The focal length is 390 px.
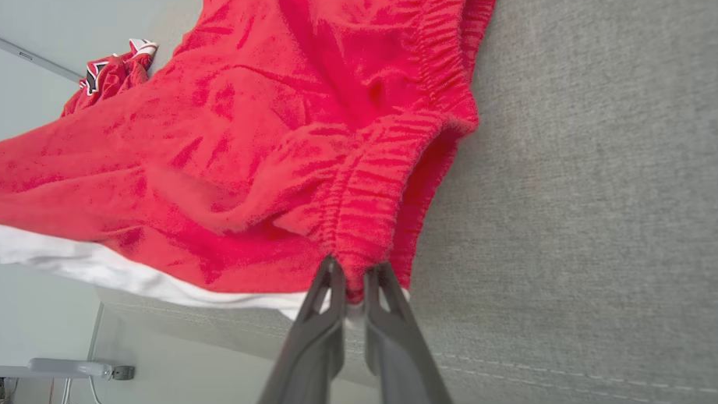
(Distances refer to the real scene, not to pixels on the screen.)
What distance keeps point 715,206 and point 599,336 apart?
0.052m

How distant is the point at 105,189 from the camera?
0.670 feet

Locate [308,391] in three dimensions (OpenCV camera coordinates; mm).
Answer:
(-9, 32, 63)

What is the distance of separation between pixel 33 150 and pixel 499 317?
26.4 centimetres

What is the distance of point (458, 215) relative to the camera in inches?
6.25

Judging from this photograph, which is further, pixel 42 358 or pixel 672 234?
pixel 42 358

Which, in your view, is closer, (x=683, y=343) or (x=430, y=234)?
(x=683, y=343)

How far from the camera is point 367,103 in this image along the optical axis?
173 mm

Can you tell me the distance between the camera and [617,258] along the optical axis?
0.407 ft

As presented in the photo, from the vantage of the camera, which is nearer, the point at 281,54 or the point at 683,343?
the point at 683,343

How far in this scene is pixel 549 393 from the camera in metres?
0.148

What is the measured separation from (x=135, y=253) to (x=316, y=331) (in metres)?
0.149

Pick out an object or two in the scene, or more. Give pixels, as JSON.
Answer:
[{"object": "gathered waistband", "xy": [380, 209]}]

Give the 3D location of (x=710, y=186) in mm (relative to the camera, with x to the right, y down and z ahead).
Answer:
(98, -4, 109)

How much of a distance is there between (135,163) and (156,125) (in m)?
0.025

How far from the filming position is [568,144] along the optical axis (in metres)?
0.133

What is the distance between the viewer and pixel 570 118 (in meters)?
0.133

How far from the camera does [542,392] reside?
149 mm
